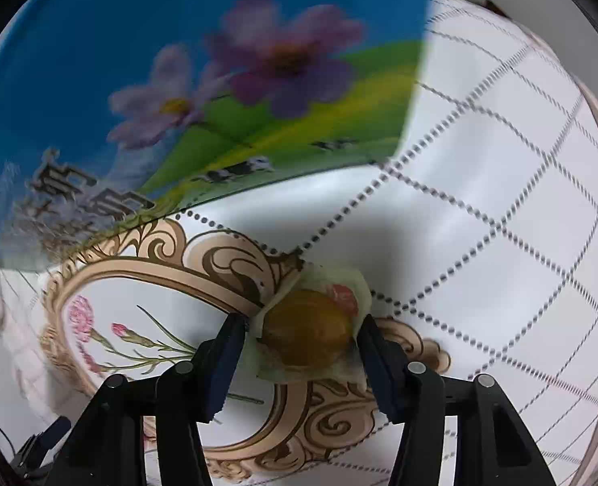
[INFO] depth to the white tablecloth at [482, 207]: 100 millimeters
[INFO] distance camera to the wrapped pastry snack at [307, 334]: 101 millimeters
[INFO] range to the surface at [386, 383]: 72 millimeters
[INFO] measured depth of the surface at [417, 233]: 110 millimeters
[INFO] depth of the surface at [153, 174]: 79 millimeters
